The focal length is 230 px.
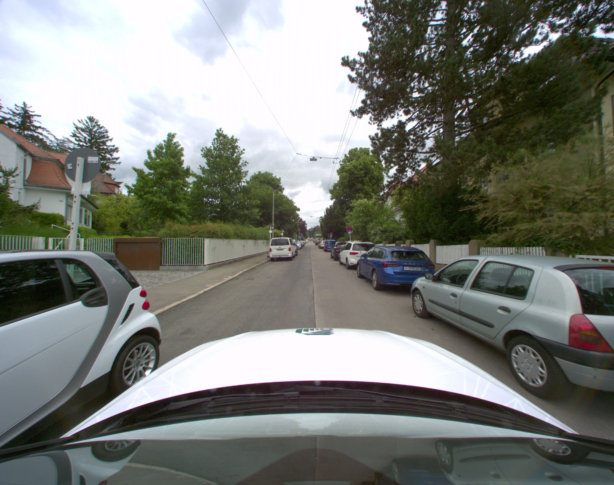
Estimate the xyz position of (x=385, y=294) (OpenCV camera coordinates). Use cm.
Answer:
(220, 158, 681)

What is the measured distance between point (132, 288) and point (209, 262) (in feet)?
35.9

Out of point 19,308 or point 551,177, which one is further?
point 551,177

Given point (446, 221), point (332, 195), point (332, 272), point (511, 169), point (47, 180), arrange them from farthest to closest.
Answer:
1. point (332, 195)
2. point (47, 180)
3. point (332, 272)
4. point (446, 221)
5. point (511, 169)

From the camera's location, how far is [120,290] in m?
2.41

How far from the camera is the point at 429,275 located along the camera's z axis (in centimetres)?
436

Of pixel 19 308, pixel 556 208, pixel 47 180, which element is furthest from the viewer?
pixel 47 180

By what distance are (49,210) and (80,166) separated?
2253 centimetres

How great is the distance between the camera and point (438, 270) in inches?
169

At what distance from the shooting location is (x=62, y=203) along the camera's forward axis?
61.9 feet

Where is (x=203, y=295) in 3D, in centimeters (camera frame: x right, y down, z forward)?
(-338, 168, 716)

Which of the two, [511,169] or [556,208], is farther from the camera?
[511,169]

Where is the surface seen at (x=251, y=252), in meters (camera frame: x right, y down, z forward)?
(-5.71, 1.02, 21.78)

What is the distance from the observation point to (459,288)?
364 cm

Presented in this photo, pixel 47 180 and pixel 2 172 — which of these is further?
pixel 47 180

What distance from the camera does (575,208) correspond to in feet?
18.4

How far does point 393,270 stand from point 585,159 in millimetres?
5030

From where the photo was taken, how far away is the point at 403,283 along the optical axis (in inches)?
269

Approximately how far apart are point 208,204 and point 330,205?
127 ft

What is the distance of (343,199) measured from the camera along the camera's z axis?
139 feet

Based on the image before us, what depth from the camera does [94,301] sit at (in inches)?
83.6

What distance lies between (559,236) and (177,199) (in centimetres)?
1845

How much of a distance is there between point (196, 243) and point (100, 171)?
905cm
